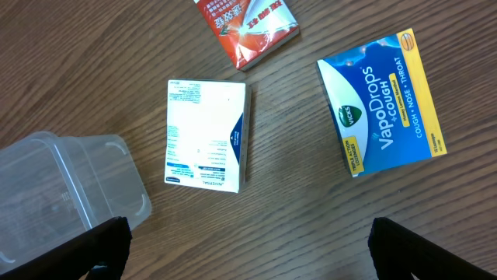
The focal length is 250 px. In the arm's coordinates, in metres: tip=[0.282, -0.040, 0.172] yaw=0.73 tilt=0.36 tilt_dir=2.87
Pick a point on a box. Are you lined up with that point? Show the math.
Box: at (384, 113)
Spot straight below the gripper: (281, 150)
Gap right in the picture ≈ 0.090 m
Gap up in the picture ≈ 0.041 m
Picture right, in the arm's axes = (cos(yaw), sin(yaw)) = (cos(0.73), sin(0.73)) = (0.745, 0.667)
Picture up, in the arm's axes = (-sin(yaw), cos(yaw)) = (-0.667, 0.745)
Move = gap right × picture right + gap up × picture up = 0.090 × (0.745, 0.667) + 0.041 × (-0.667, 0.745) = (0.040, 0.091) m
Goal = tip + move = (0.282, -0.040) + (0.040, 0.091) = (0.322, 0.051) m
Length of the move = √(0.040² + 0.091²) = 0.099 m
Lined up (within 0.02 m)? 0.099 ≥ 0.02, so no
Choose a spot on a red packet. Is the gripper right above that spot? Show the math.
Red packet: at (254, 24)
Spot straight below the gripper: (281, 150)
Gap right in the picture ≈ -0.026 m
Gap up in the picture ≈ 0.122 m
Picture right, in the arm's axes = (cos(yaw), sin(yaw)) = (cos(0.73), sin(0.73)) = (0.745, 0.667)
Picture up, in the arm's axes = (-sin(yaw), cos(yaw)) = (-0.667, 0.745)
Move = gap right × picture right + gap up × picture up = -0.026 × (0.745, 0.667) + 0.122 × (-0.667, 0.745) = (-0.101, 0.074) m
Goal = tip + move = (0.282, -0.040) + (-0.101, 0.074) = (0.181, 0.034) m
Length of the move = √((-0.101)² + 0.074²) = 0.125 m
Lined up (within 0.02 m)? 0.125 ≥ 0.02, so no
